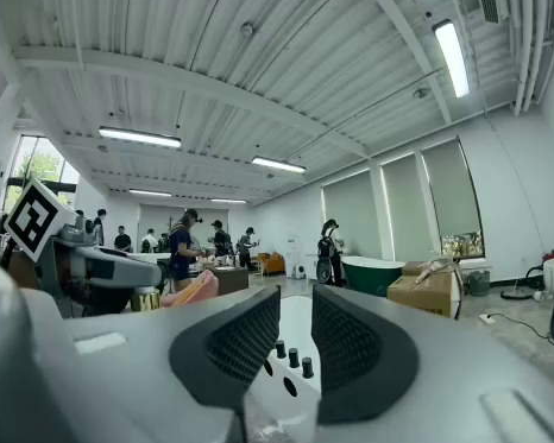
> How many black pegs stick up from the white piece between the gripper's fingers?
There are three black pegs.
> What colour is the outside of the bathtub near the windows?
Dark green
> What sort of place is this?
A large indoor workshop-like room
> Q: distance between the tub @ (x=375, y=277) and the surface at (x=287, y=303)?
It's about 6.1 feet.
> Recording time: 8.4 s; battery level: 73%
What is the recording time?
8.4 s
